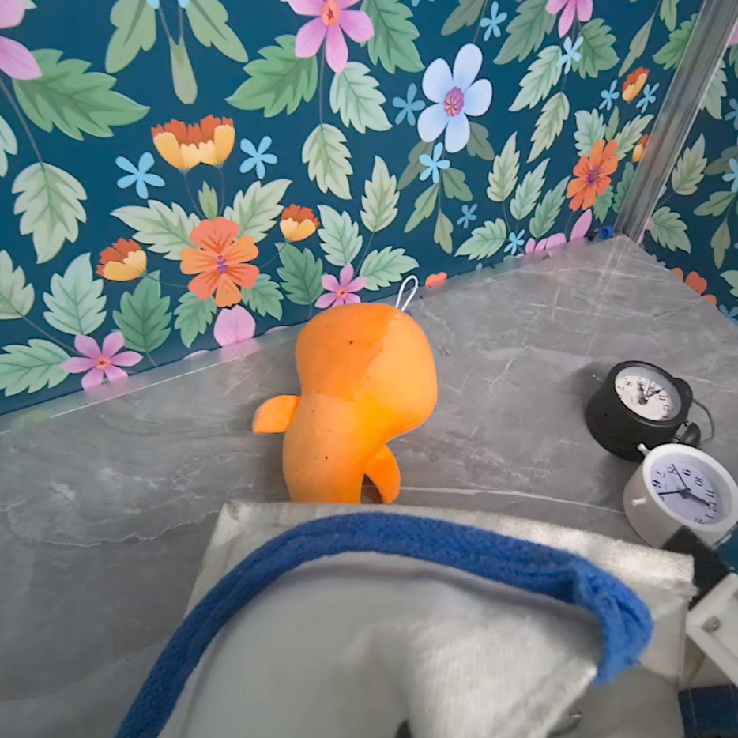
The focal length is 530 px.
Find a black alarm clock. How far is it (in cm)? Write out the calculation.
Position in the image: (639, 404)
Edges: (586, 425), (690, 392)
Size in pixels = sqrt((690 - 586)**2 + (425 - 392)**2) = 109 px
True size ~ 10.1 cm
Distance from the camera = focal length * true size / size in pixels = 530 * 10.1 / 109 = 49.1 cm
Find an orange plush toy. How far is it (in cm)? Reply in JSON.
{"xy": [366, 364], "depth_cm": 41.0}
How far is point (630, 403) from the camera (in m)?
0.49
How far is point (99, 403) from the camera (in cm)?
47.2
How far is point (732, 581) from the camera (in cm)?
23.9
